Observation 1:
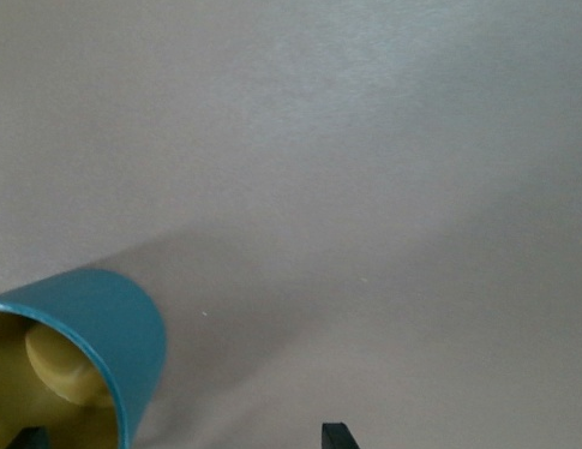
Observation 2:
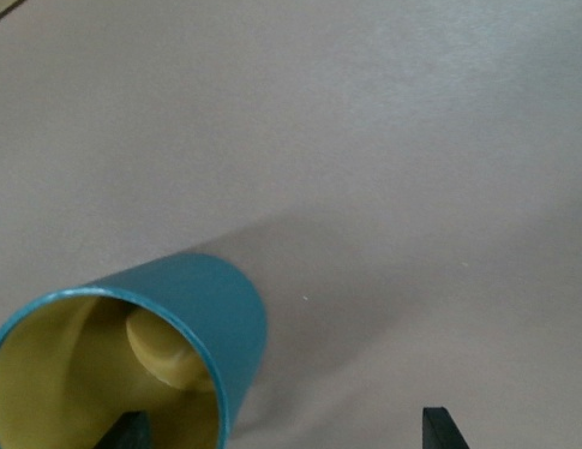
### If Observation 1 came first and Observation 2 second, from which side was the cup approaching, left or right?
Left

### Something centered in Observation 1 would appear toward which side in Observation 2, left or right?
Right

